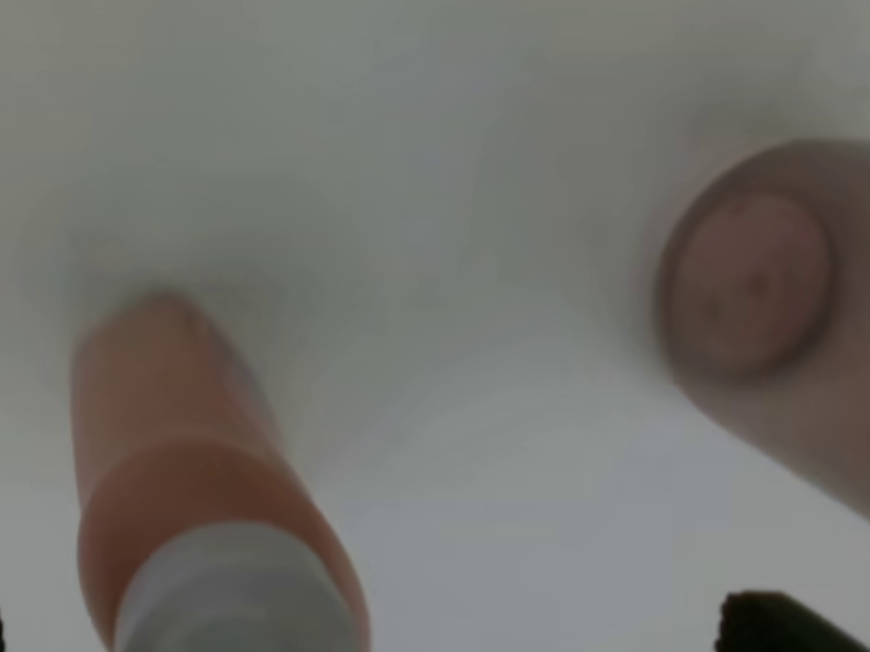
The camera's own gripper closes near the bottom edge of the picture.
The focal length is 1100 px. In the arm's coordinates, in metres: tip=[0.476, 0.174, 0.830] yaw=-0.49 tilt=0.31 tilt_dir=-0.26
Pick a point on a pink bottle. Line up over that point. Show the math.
Pink bottle: at (181, 465)
Going straight down, the gripper lands at: (365, 630)
Gap right in the picture ≈ -0.016 m
Gap up in the picture ≈ 0.012 m
Picture right, in the arm's axes = (cos(yaw), sin(yaw)) = (cos(-0.49), sin(-0.49)) = (0.882, -0.471)
Picture up, in the arm's axes = (-sin(yaw), cos(yaw)) = (0.471, 0.882)
Move = gap right × picture right + gap up × picture up = -0.016 × (0.882, -0.471) + 0.012 × (0.471, 0.882) = (-0.008, 0.018) m
New position = tip + move = (0.476, 0.174) + (-0.008, 0.018) = (0.468, 0.192) m
Distance to move = √((-0.008)² + 0.018²) = 0.01970 m
Already lined up (within 0.02 m)? 0.01970 < 0.02, so yes
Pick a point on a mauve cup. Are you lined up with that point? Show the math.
Mauve cup: at (761, 303)
Going straight down, the gripper lands at: (365, 630)
Gap right in the picture ≈ 0.101 m
Gap up in the picture ≈ 0.011 m
Picture right, in the arm's axes = (cos(yaw), sin(yaw)) = (cos(-0.49), sin(-0.49)) = (0.882, -0.471)
Picture up, in the arm's axes = (-sin(yaw), cos(yaw)) = (0.471, 0.882)
Move = gap right × picture right + gap up × picture up = 0.101 × (0.882, -0.471) + 0.011 × (0.471, 0.882) = (0.094, -0.038) m
New position = tip + move = (0.476, 0.174) + (0.094, -0.038) = (0.570, 0.136) m
Distance to move = √(0.094² + (-0.038)²) = 0.101 m
Lined up (within 0.02 m)? 0.101 ≥ 0.02, so no
